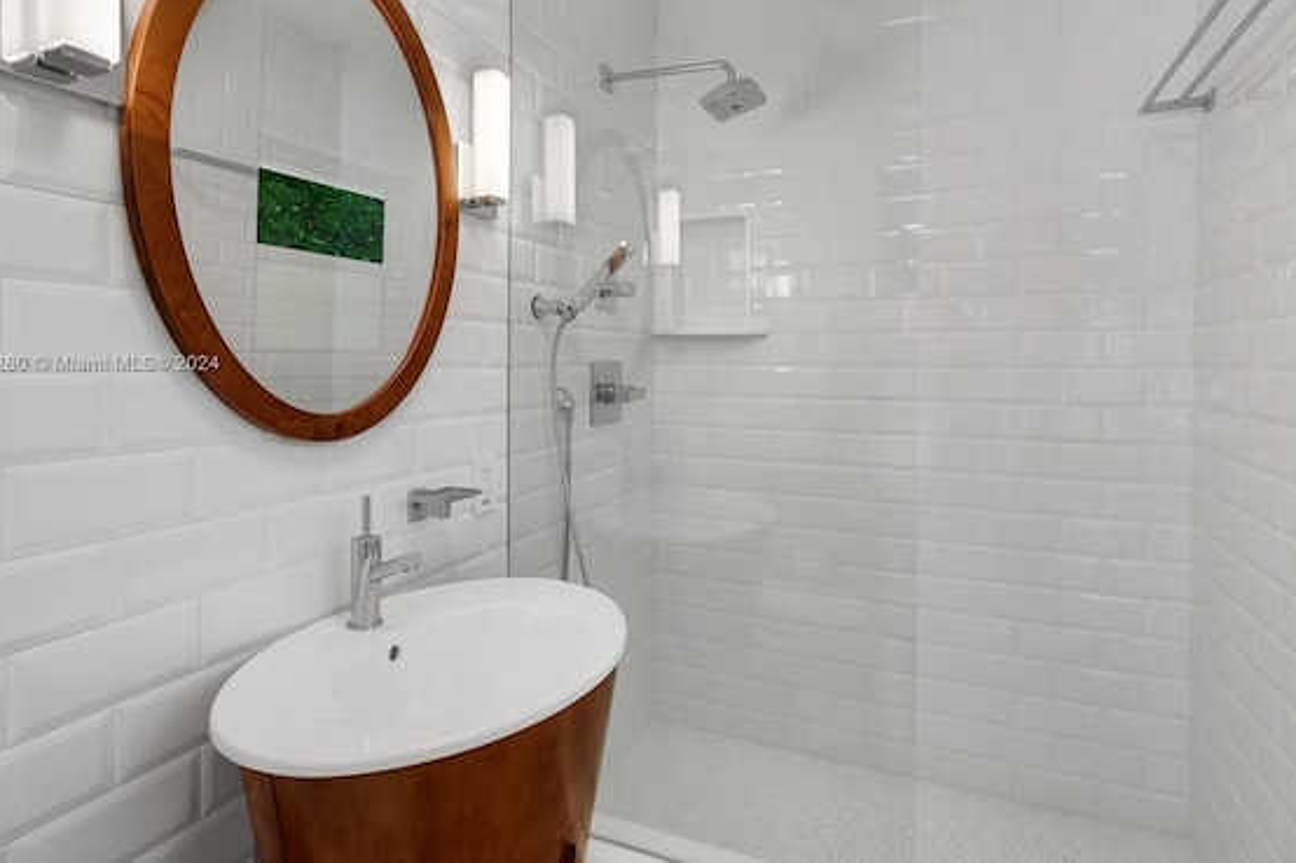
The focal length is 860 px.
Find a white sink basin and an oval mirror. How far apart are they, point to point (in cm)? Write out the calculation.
White sink basin: pixel (417, 679), depth: about 124.2 cm
Oval mirror: pixel (291, 174), depth: about 126.5 cm
Offset in the image plane: about 76.2 cm
Depth offset = 126.5 - 124.2 = 2.3 cm
Straight-line distance = sqrt(offset in the image plane^2 + depth offset^2) = sqrt(76.2^2 + 2.3^2) = 76.2 cm
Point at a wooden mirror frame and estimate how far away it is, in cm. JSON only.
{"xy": [157, 178], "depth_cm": 105.9}
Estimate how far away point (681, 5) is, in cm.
169.8
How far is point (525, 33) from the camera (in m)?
1.763
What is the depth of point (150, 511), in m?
1.057
